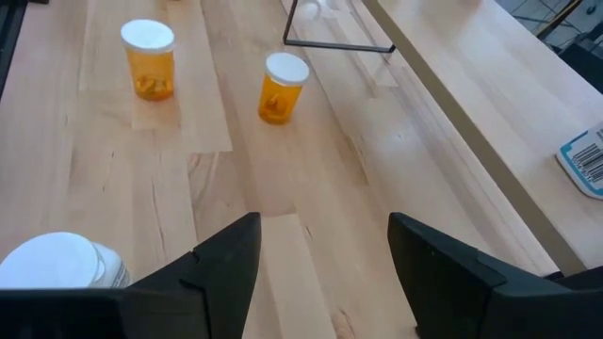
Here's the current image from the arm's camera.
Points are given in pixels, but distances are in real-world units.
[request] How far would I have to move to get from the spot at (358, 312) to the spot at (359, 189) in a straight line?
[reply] Approximately 123mm
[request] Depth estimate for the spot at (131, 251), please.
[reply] Approximately 229mm
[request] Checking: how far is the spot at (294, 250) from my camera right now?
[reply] Approximately 266mm
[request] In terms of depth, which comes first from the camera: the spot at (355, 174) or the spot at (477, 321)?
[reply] The spot at (477, 321)
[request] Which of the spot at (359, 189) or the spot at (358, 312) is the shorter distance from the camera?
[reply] The spot at (358, 312)
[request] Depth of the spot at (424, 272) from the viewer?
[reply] Approximately 82mm
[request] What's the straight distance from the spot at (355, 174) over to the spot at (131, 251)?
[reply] Approximately 225mm
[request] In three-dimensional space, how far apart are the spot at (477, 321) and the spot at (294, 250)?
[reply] Approximately 211mm
